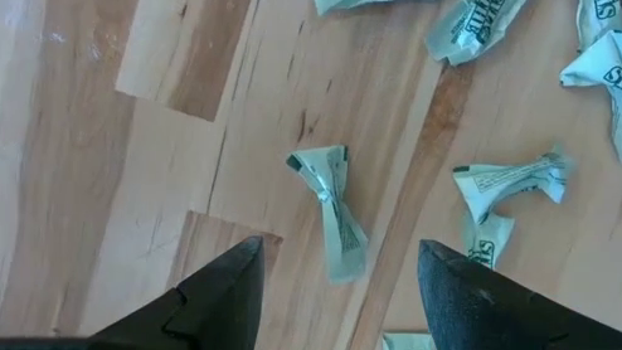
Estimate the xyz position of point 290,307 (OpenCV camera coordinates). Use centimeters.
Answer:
(-1.0, 6.1, 18.5)

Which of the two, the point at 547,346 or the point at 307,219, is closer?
the point at 547,346

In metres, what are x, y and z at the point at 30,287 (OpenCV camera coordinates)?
(-0.125, 0.050, 0.179)

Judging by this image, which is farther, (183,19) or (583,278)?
(583,278)

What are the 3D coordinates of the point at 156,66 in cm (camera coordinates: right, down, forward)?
(-6.6, -4.6, 17.5)

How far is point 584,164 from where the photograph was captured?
188 millimetres

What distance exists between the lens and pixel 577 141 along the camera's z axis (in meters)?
0.187

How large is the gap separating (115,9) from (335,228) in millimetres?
131

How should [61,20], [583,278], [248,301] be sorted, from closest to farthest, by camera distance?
[248,301]
[61,20]
[583,278]

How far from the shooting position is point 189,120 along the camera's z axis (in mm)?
177

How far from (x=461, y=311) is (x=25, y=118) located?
0.185 metres

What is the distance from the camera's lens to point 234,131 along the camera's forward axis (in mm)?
178

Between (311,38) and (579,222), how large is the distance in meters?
0.151

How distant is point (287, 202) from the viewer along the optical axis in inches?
7.14

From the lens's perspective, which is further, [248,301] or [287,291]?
[287,291]

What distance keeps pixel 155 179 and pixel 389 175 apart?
103 mm

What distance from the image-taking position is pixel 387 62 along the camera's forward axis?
0.179m

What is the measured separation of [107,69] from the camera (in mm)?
174

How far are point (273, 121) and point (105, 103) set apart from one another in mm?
72

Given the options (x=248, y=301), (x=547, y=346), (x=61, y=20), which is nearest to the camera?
(x=547, y=346)

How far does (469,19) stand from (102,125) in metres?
0.162

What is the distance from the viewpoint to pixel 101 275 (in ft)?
0.591

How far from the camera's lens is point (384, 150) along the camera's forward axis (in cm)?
18.2
